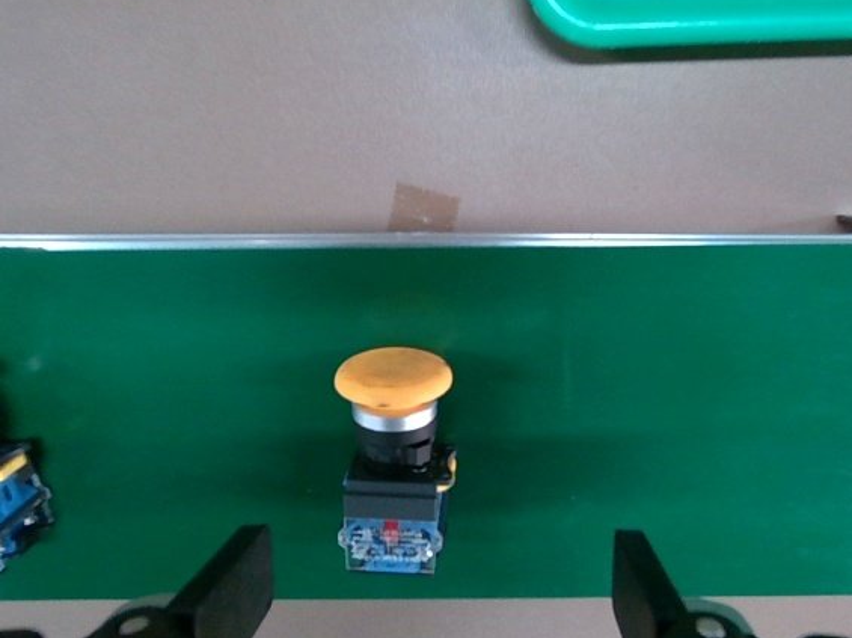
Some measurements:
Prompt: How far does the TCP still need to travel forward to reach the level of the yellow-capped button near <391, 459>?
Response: About 3 cm.

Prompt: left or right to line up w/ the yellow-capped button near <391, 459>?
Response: Left.

